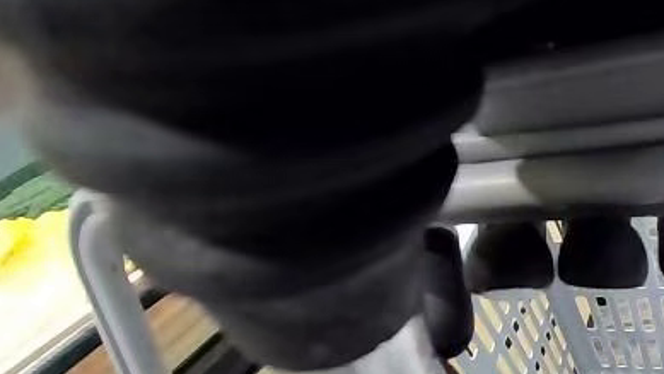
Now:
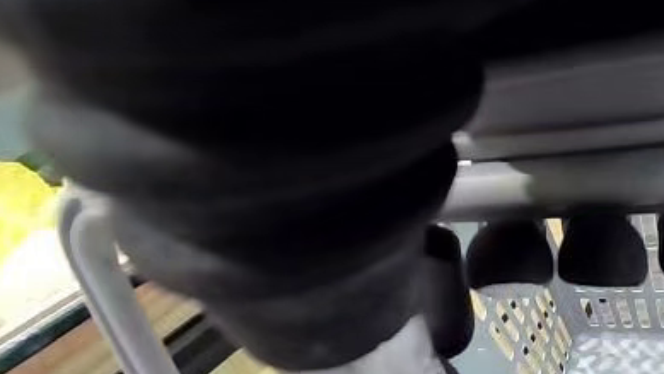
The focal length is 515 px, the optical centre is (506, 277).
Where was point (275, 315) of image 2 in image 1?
on the gripper
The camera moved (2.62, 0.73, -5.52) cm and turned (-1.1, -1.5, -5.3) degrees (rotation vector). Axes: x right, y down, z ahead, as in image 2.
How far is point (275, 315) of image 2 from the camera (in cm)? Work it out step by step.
In image 1: it moves with the camera, so can't triangulate
Depth by eye ≈ 6.5 cm
